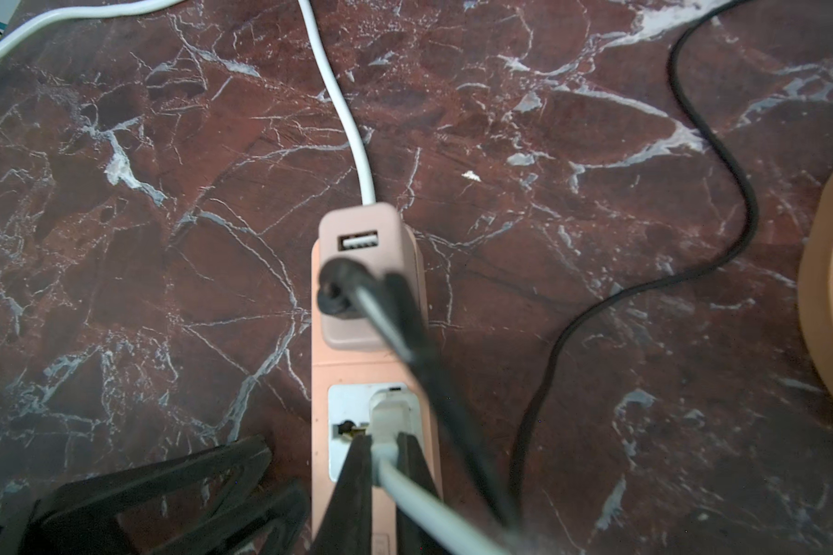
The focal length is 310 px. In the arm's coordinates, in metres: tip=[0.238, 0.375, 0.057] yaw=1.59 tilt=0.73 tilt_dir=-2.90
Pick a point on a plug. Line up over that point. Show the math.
Plug: pixel (364, 234)
Where the gripper would land: (385, 451)
Gap right in the image ≈ -0.010 m
Gap up in the image ≈ 0.068 m
Image right, in the arm's axes = (cos(yaw), sin(yaw)) = (cos(1.59), sin(1.59)) = (-0.019, 1.000)
Image up, in the arm's axes = (-sin(yaw), cos(yaw)) = (-1.000, -0.019)
Move = gap right × image right + gap up × image up = -0.010 × (-0.019, 1.000) + 0.068 × (-1.000, -0.019) = (-0.068, -0.011) m
New position = tip + move = (0.238, 0.375) + (-0.068, -0.011) = (0.170, 0.364) m
Distance to move = √((-0.068)² + (-0.011)²) = 0.069 m
Already lined up (within 0.02 m)? 0.069 ≥ 0.02, so no
